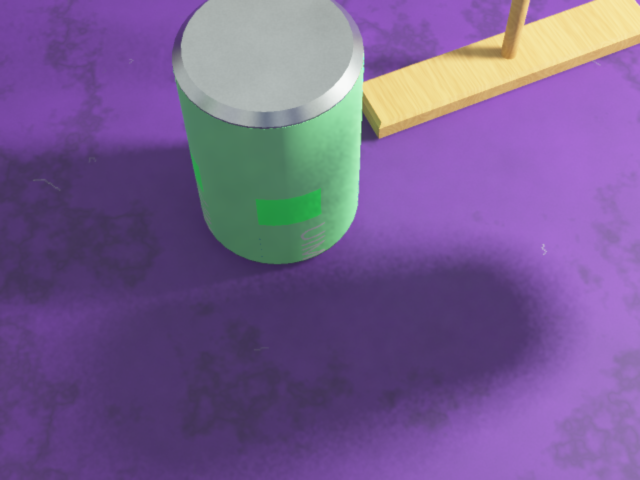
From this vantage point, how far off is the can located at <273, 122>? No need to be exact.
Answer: Approx. 362 mm.
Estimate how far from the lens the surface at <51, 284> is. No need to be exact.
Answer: Approx. 450 mm.
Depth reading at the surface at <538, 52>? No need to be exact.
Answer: Approx. 503 mm.
